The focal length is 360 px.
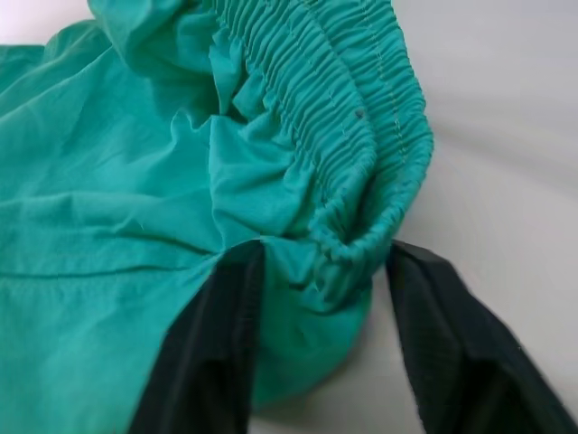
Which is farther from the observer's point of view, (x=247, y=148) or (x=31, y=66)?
(x=31, y=66)

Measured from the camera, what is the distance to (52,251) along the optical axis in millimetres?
123

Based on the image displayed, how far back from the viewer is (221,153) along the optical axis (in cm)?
12.2

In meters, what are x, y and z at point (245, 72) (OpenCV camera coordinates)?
(-0.014, -0.052, 0.127)

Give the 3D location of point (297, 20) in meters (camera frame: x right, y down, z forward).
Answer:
(0.004, -0.058, 0.105)

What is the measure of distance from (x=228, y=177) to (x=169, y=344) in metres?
0.063

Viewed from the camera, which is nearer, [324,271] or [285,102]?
[324,271]

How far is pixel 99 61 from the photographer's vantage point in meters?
0.186

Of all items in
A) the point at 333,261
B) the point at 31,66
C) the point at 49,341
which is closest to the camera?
the point at 333,261

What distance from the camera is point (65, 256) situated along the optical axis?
0.400 ft

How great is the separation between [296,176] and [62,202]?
9.1cm

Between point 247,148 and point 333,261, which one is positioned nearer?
point 333,261

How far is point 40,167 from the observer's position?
16.1 centimetres

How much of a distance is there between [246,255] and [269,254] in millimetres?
14

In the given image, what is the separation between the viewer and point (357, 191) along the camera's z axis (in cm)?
8.8

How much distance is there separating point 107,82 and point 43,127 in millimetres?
38

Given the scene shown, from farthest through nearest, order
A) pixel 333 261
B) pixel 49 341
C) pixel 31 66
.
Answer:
pixel 31 66 > pixel 49 341 > pixel 333 261

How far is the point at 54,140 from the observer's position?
6.73 inches

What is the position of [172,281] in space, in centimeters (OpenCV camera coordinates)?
(-3.5, 2.0, 11.0)

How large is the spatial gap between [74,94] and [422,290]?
19.1 centimetres

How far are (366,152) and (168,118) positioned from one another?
103 millimetres

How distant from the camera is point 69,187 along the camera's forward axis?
14.7 cm

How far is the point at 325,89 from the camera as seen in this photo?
102 millimetres
